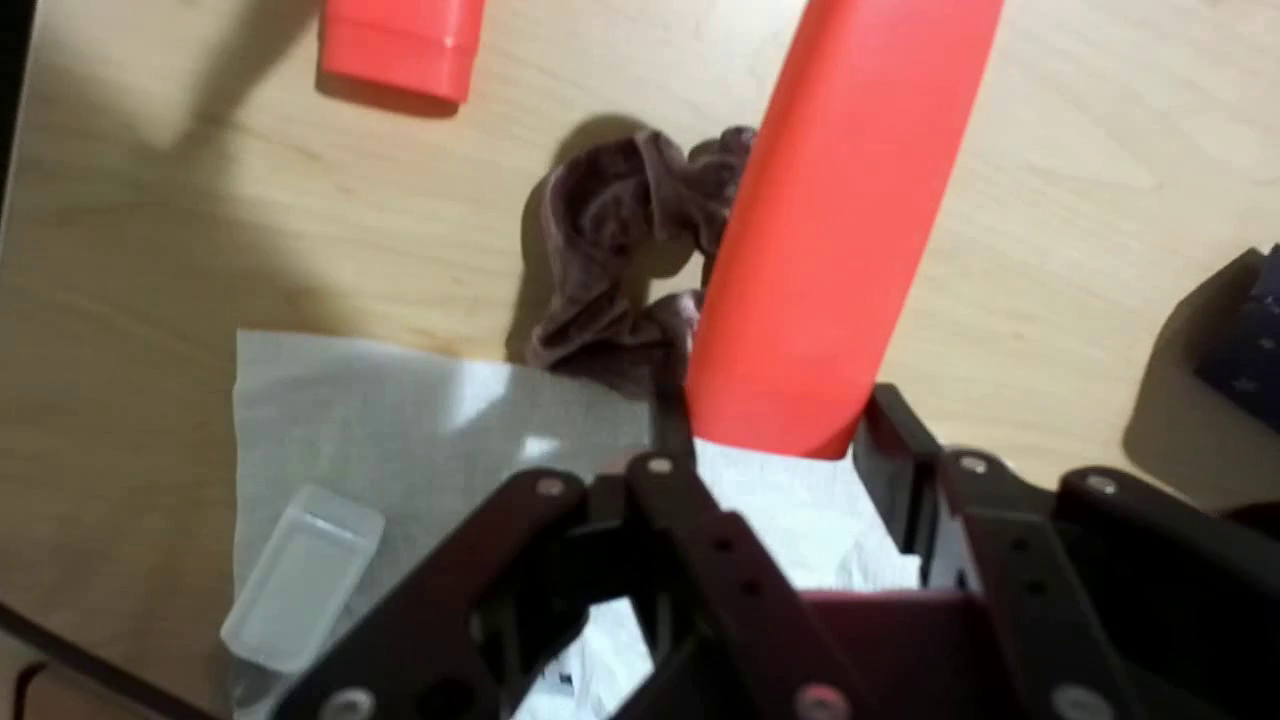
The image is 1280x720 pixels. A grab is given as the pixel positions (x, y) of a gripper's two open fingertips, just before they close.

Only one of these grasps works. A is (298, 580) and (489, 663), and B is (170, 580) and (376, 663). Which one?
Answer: B

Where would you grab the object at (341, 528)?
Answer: [[234, 537], [382, 597]]

